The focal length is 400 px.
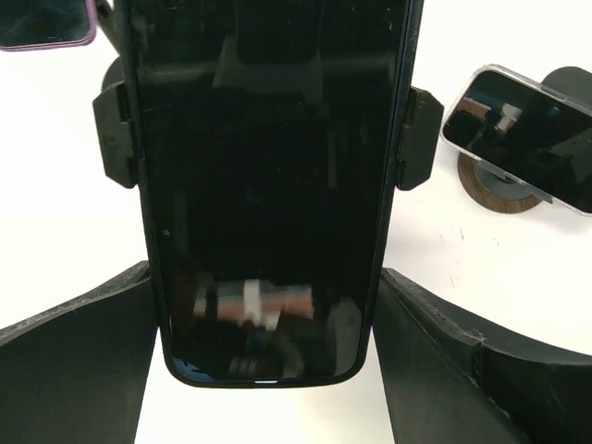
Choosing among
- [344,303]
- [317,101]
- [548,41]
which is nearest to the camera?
[317,101]

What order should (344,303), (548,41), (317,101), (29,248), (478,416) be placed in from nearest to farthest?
(478,416) < (317,101) < (344,303) < (29,248) < (548,41)

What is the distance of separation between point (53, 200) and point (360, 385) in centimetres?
36.1

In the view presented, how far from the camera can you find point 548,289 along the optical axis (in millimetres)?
396

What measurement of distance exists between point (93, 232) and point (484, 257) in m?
0.393

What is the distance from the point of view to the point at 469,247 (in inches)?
15.89

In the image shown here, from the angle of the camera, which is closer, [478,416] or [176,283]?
[478,416]

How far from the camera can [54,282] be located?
0.385 m

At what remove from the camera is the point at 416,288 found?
116 millimetres

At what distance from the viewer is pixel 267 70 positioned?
89mm

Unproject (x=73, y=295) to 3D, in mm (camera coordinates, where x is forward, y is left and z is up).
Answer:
(383, 222, -73)

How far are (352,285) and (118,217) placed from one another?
13.76 inches

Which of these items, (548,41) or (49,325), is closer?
(49,325)

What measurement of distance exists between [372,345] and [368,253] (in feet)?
0.952

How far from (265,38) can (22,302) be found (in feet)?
1.362

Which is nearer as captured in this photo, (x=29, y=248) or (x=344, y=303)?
(x=344, y=303)

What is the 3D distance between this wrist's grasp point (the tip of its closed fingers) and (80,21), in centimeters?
21.9

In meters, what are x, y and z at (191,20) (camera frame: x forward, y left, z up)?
(0.083, 0.022, 0.043)

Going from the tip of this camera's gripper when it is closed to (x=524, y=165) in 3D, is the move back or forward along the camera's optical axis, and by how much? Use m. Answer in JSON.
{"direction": "forward", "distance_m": 0.196}

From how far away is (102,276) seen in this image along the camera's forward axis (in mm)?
388

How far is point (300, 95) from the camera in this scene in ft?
0.302

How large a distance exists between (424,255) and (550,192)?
0.119 metres

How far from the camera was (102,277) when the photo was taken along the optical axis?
1.273 ft

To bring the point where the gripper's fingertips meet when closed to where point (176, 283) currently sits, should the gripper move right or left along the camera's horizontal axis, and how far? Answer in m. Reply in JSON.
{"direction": "left", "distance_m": 0.022}

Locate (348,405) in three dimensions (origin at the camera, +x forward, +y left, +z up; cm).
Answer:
(36.9, -4.8, -16.9)

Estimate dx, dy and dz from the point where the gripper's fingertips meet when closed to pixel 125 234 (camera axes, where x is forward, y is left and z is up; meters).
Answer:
(0.249, 0.163, 0.005)

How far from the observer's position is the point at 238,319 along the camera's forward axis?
0.116 meters
